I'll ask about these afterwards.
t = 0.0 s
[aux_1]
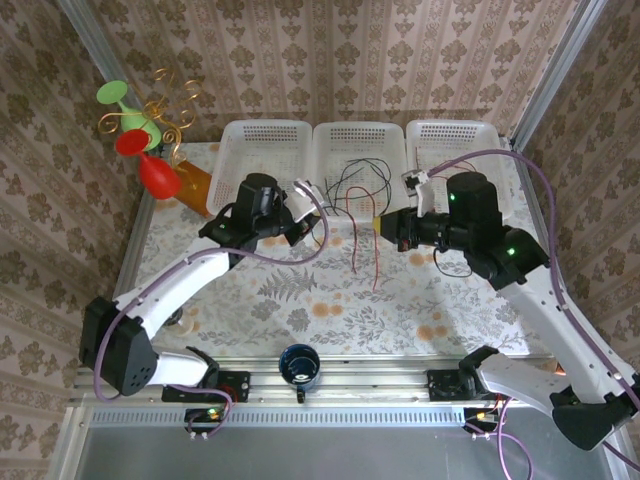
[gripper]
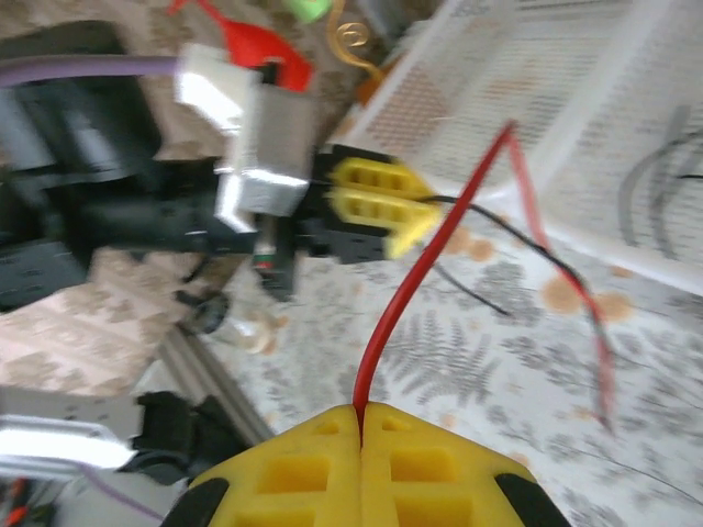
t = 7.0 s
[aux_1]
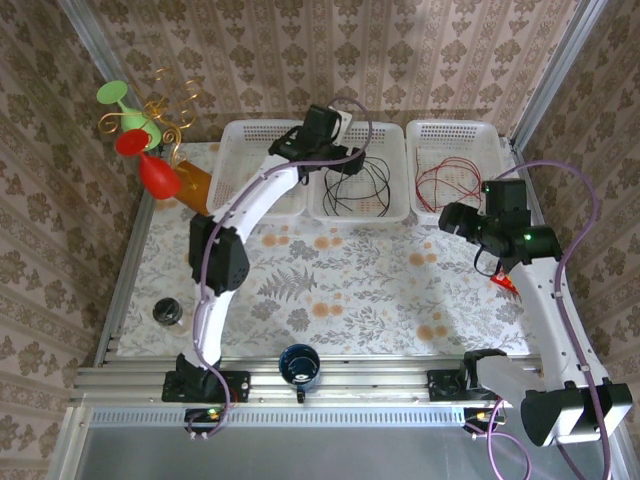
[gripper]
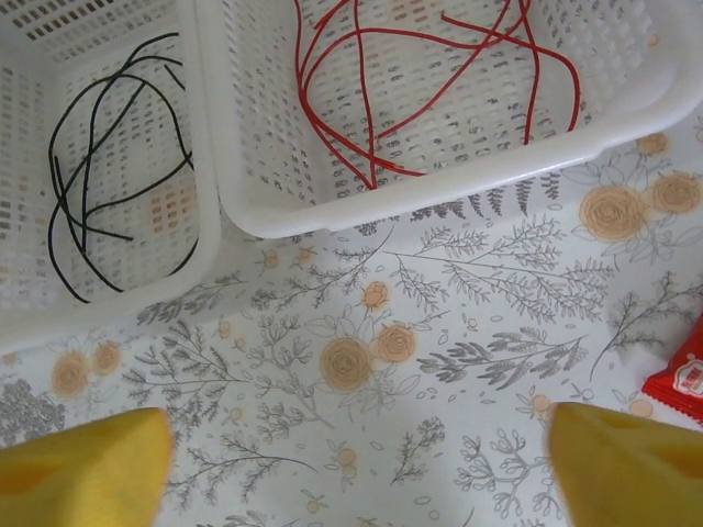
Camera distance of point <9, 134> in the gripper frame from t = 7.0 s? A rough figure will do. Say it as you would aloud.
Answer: Forty-one centimetres
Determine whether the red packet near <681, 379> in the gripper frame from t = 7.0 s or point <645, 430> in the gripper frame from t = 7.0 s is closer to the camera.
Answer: Point <645, 430> in the gripper frame from t = 7.0 s
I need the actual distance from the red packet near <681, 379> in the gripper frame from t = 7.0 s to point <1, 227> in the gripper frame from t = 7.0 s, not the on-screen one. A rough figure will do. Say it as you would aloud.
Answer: Fifty-three centimetres
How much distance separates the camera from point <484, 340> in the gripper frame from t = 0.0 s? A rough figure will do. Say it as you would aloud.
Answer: Forty-four centimetres
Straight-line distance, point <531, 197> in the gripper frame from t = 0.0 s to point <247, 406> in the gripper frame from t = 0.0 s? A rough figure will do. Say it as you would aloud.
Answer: Forty-five centimetres
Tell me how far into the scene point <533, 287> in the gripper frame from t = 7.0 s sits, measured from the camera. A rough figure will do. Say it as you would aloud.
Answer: Thirty centimetres
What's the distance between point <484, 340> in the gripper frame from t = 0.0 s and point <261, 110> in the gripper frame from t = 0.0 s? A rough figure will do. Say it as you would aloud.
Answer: Thirty-five centimetres
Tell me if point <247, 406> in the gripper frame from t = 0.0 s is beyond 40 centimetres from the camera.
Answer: Yes
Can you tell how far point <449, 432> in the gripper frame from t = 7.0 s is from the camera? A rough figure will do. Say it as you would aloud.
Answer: Twenty-nine centimetres
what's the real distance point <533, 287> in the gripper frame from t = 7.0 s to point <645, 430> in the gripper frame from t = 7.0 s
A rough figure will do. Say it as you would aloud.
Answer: Twenty-three centimetres
